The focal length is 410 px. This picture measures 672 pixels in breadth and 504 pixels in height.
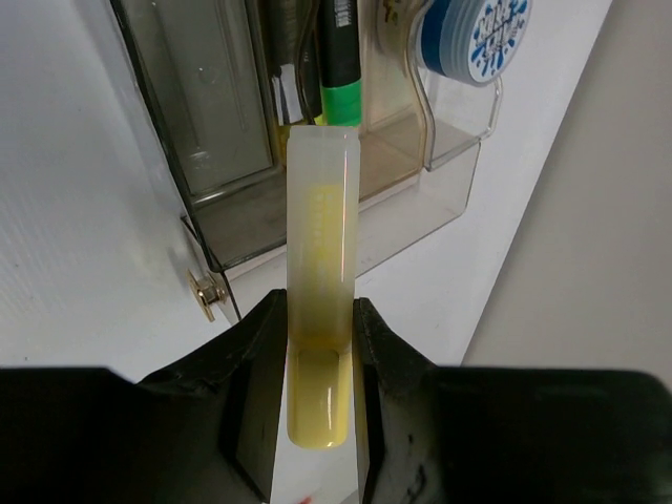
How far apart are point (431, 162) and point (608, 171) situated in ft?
1.22

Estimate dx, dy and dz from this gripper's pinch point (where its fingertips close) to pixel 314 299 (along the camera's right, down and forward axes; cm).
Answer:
(-0.1, -0.2, -1.5)

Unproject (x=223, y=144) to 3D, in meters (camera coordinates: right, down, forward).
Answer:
(-0.069, -0.068, 0.251)

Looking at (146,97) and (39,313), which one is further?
(39,313)

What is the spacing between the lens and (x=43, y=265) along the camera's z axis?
0.23 m

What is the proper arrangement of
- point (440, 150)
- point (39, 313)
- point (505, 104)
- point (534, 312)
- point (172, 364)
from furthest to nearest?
1. point (534, 312)
2. point (505, 104)
3. point (440, 150)
4. point (39, 313)
5. point (172, 364)

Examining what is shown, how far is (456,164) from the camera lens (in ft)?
1.16

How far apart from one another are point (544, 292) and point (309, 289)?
2.094 ft

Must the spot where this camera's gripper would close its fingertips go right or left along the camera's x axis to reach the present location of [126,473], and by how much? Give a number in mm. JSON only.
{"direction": "left", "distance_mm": 17}

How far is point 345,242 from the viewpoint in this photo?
132 mm

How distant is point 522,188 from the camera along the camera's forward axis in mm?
574

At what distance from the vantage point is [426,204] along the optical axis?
39.4 centimetres

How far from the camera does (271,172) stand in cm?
28.3

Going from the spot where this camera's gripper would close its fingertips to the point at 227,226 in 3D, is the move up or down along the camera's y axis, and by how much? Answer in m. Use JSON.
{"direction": "up", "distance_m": 0.035}

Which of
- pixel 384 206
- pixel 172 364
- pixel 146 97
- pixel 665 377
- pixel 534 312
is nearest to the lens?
pixel 172 364

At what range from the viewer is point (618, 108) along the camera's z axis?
48.4 cm

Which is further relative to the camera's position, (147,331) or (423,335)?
(423,335)

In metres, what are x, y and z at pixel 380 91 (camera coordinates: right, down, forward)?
(0.033, -0.121, 0.304)

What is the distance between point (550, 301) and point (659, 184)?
0.804 feet

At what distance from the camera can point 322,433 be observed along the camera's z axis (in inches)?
5.58

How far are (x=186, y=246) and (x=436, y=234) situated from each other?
0.31 meters

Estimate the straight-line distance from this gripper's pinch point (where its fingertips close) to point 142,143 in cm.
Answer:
14.7

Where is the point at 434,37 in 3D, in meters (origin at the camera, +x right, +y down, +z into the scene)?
(0.056, -0.125, 0.234)

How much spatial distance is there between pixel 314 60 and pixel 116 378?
239 mm

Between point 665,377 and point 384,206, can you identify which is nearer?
point 384,206

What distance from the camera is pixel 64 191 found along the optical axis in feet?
0.70

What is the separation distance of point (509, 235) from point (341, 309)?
57.8 centimetres
